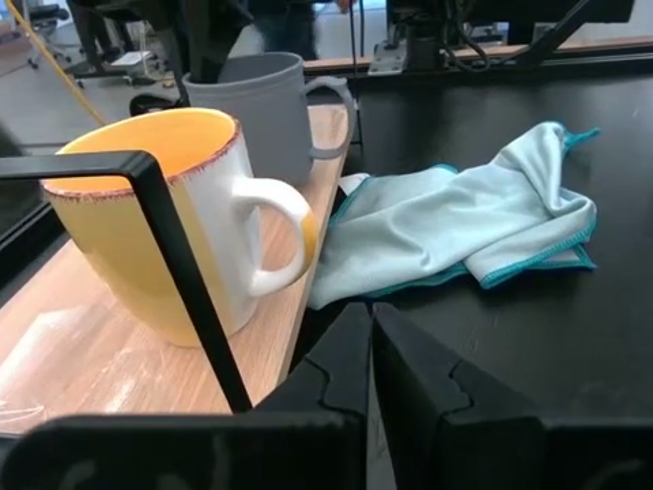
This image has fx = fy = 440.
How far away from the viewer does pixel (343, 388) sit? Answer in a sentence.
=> The camera sees pixel (343, 388) at a depth of 64 millimetres.
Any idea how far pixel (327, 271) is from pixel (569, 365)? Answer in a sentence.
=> The straight-line distance between pixel (327, 271) and pixel (569, 365) is 162 millimetres.
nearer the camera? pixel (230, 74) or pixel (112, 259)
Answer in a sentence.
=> Comparing how far pixel (230, 74) and pixel (112, 259) are from the camera, the nearer is pixel (112, 259).
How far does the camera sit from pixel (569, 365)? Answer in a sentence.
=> From the lens, pixel (569, 365) is about 249 millimetres away.
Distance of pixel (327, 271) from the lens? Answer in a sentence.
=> In camera coordinates, pixel (327, 271) has a depth of 317 millimetres.
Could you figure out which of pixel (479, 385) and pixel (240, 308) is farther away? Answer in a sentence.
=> Ranking pixel (479, 385) and pixel (240, 308) by depth, the farther comes out as pixel (240, 308).
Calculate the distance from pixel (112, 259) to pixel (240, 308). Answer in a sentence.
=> Taking depth into account, pixel (112, 259) and pixel (240, 308) are 68 millimetres apart.
